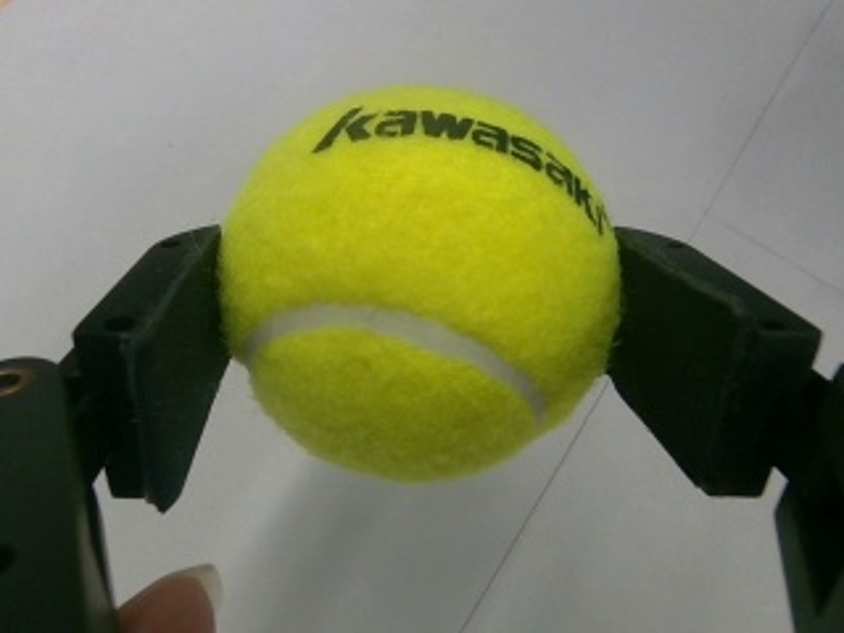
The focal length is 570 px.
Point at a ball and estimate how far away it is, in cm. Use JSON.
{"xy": [418, 286], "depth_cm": 8.2}
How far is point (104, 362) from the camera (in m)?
0.075
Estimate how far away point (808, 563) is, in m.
0.070
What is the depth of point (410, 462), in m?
0.096
